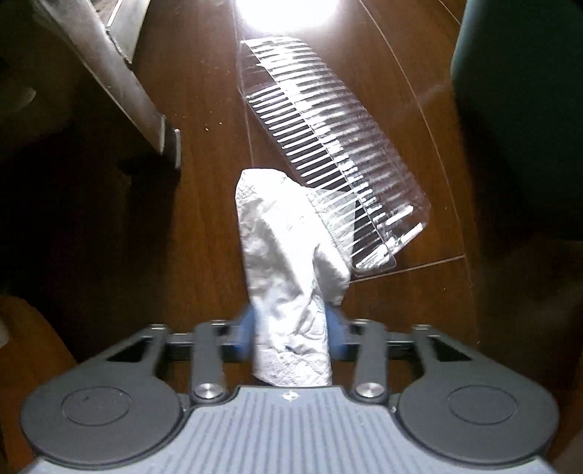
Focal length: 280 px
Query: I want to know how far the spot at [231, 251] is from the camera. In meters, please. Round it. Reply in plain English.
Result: From the lens, the spot at [231, 251] is about 0.18 meters away.
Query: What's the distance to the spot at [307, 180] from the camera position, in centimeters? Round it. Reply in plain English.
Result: Looking through the camera, the spot at [307, 180] is about 18 centimeters away.
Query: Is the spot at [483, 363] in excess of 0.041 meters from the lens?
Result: Yes
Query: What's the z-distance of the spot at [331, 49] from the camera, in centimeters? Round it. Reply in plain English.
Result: The spot at [331, 49] sits 20 centimeters from the camera.
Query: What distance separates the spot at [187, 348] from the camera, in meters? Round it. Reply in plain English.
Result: From the lens, the spot at [187, 348] is about 0.08 meters away.
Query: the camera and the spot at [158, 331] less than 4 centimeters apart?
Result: No
